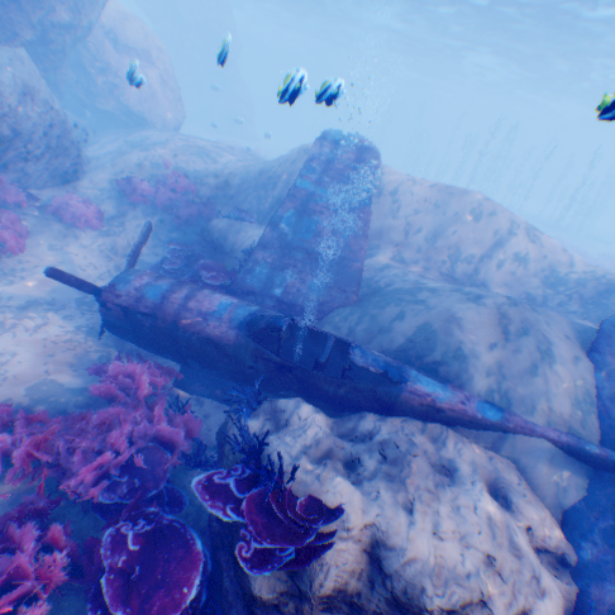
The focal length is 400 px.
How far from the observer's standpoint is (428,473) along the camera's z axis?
4.76 m

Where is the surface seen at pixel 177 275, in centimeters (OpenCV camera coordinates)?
(-339, -81, 1060)

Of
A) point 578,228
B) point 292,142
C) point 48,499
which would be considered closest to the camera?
point 48,499

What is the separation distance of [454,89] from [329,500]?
73045mm

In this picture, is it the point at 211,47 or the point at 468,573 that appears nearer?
the point at 468,573

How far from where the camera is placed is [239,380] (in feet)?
23.2

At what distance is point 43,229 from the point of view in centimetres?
1101

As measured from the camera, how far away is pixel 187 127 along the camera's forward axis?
42122mm

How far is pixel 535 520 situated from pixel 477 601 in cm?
172

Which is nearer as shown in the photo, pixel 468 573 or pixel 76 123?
pixel 468 573

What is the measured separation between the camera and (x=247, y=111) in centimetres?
4766

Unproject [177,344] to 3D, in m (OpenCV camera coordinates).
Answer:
(-2.29, 0.67, 7.09)

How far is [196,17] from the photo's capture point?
42.9 m

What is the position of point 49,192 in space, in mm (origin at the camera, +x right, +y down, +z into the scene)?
(-8192, -3605, 13029)

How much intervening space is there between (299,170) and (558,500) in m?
8.53

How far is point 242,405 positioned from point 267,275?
3357 millimetres

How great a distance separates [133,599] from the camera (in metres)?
3.71

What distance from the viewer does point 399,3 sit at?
31.2 m

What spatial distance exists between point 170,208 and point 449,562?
12682 mm

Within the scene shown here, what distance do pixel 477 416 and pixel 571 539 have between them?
1867 mm

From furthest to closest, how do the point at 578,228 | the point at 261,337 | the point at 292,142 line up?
the point at 292,142 > the point at 578,228 > the point at 261,337

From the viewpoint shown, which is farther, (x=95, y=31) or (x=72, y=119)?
(x=72, y=119)

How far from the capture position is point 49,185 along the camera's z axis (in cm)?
1322
